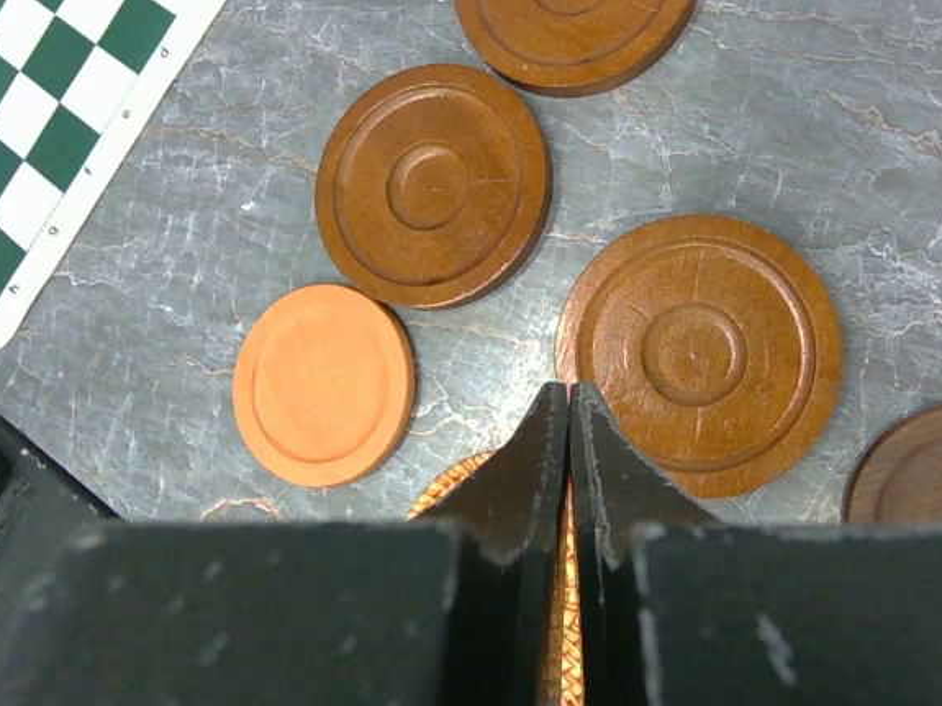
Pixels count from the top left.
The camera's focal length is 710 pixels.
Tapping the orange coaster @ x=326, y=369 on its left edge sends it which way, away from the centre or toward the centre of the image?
Toward the centre

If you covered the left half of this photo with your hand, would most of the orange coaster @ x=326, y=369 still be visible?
No

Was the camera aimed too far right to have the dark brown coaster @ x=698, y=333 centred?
No

